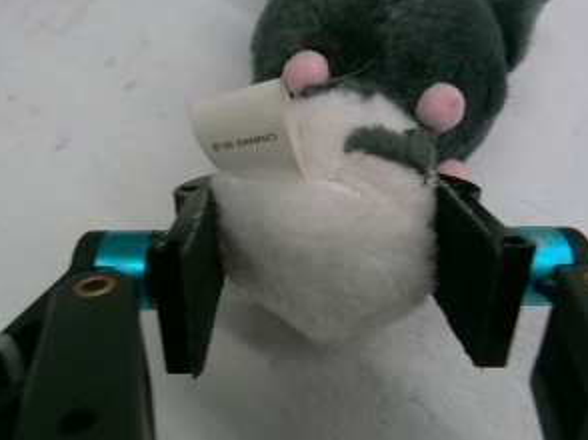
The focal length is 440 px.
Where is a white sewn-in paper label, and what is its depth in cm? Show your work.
Position in the image: (243, 119)
Endpoints: (236, 91), (253, 176)
Size in pixels = √((253 - 236)² + (176 - 91)²) = 87 px
True size ≈ 1.8 cm
Distance = focal length · true size / size in pixels = 440 · 1.8 / 87 = 9.1 cm
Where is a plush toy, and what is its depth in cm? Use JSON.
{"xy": [393, 61], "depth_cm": 10.0}
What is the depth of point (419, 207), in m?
0.093
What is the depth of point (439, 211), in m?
0.097
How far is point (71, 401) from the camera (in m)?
0.051
